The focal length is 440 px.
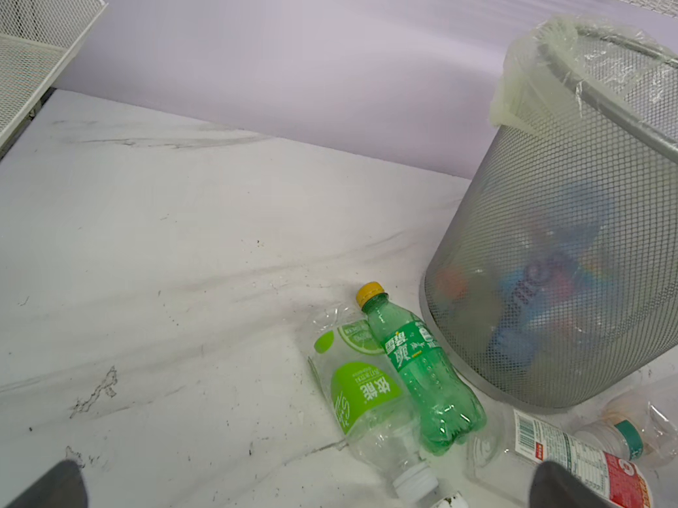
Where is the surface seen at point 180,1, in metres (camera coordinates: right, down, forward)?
(-0.210, -0.310, 0.557)

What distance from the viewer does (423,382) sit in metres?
0.395

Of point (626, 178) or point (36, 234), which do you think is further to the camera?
point (36, 234)

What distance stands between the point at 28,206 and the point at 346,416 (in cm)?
38.4

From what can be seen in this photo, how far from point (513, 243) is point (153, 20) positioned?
521 millimetres

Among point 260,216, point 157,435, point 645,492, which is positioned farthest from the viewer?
point 260,216

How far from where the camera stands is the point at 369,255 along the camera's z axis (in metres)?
0.559

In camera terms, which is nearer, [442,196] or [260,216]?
[260,216]

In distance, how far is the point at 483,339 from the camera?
45.0cm

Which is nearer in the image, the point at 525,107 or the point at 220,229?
the point at 525,107

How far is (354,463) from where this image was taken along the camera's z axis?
382mm

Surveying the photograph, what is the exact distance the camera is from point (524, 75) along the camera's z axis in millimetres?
353

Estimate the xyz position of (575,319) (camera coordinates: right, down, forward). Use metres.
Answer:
(0.197, 0.051, 0.388)

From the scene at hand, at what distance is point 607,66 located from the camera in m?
0.435

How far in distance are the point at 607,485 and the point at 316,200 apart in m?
0.413

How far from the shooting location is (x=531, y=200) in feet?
1.212

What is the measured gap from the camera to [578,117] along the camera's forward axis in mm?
315

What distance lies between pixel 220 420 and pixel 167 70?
1.556 ft

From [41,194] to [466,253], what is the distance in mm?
457

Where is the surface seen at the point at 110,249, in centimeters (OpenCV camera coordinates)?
(-23.9, -0.5, 44.5)

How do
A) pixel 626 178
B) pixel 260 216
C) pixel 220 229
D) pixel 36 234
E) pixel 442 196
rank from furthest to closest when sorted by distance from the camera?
pixel 442 196 > pixel 260 216 > pixel 220 229 > pixel 36 234 > pixel 626 178

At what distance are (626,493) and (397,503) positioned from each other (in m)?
0.181

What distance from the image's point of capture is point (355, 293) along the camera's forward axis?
1.673 feet
